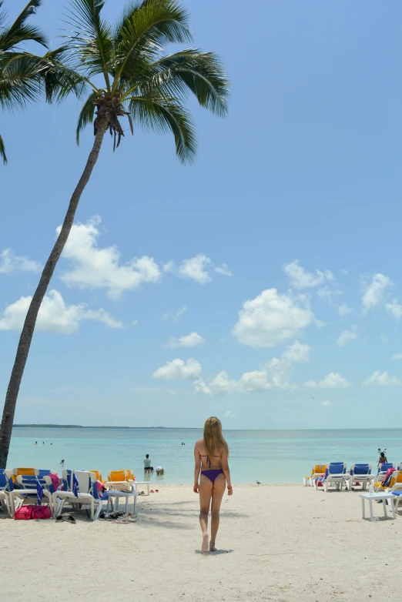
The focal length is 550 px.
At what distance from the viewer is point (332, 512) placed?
10266mm

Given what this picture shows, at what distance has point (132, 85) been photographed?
13039 millimetres

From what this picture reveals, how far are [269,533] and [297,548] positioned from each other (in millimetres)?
1287

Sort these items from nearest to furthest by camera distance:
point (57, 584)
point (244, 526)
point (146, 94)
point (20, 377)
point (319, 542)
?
point (57, 584)
point (319, 542)
point (244, 526)
point (20, 377)
point (146, 94)

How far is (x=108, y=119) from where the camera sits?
12.6 m

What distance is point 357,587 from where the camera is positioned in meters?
4.71

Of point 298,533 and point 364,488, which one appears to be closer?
point 298,533

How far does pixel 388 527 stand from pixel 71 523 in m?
4.67

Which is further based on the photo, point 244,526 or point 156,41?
point 156,41

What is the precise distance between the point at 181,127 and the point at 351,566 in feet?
36.1

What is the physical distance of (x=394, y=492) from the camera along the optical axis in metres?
9.44

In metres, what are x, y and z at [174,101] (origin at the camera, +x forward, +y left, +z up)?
(13.40, 0.64, 4.84)

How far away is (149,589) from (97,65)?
37.1 ft

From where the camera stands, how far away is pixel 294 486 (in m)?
17.6

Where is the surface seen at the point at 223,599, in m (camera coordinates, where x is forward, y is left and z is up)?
(4.41, -0.18, -2.38)

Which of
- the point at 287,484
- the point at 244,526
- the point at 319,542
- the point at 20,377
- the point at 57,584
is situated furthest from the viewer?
the point at 287,484

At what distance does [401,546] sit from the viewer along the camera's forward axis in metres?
6.60

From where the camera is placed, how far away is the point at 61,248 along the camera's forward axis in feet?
38.3

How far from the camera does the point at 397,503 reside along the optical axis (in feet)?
30.3

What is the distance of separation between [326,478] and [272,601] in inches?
428

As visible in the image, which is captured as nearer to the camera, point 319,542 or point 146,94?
point 319,542

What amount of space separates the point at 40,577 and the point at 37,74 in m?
11.3

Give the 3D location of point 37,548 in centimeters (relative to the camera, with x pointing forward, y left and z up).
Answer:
(648, 192, -290)
